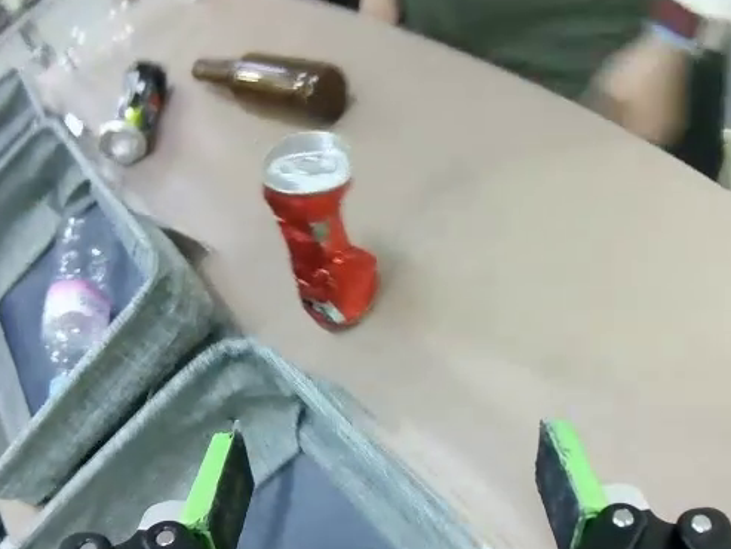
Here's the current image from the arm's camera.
Input: What's the camera depth reading for the dark can at (x=132, y=112)?
Output: around 20 inches
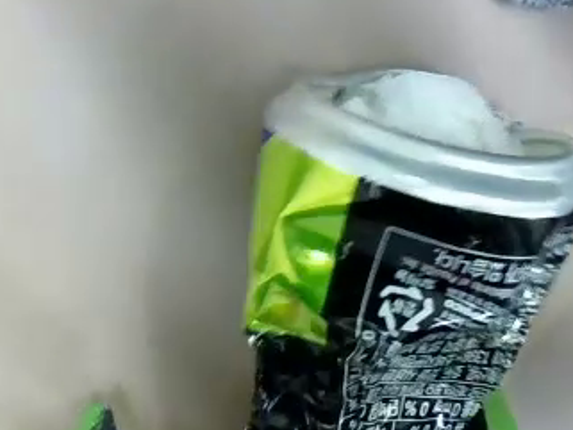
Input: What's the camera depth reading for pixel (x=124, y=95)?
Output: around 5 inches
